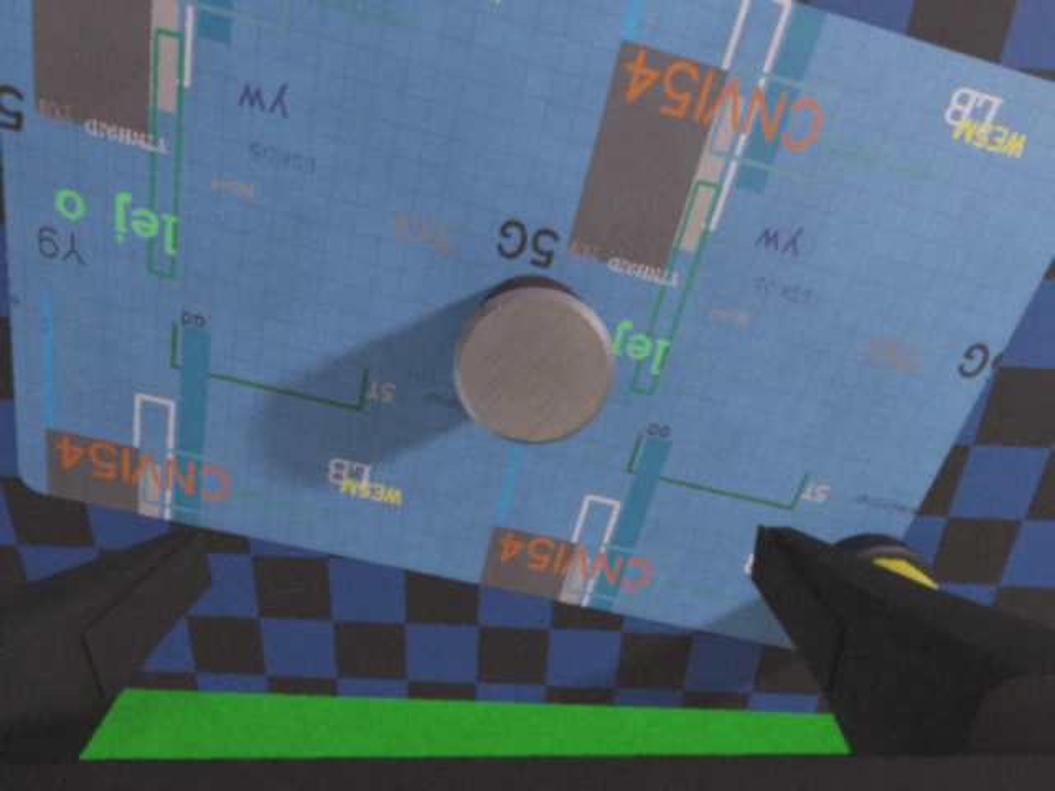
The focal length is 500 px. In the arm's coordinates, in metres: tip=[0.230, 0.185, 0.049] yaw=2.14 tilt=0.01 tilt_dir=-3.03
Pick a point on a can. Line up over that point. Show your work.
Can: pixel (533, 361)
Where the gripper would land: (505, 380)
Gap right in the image ≈ 0.013 m
Gap up in the image ≈ 0.009 m
Image right, in the arm's axes = (cos(yaw), sin(yaw)) = (cos(2.14), sin(2.14)) = (-0.539, 0.842)
Image up, in the arm's axes = (-sin(yaw), cos(yaw)) = (-0.842, -0.539)
Move = gap right * image right + gap up * image up = 0.013 * (-0.539, 0.842) + 0.009 * (-0.842, -0.539) = (-0.015, 0.006) m
New position = tip + move = (0.230, 0.185) + (-0.015, 0.006) = (0.215, 0.191) m
Distance to move = sqrt((-0.015)^2 + 0.006^2) = 0.016 m
Lined up already (within 0.02 m)? 0.016 < 0.02, so yes
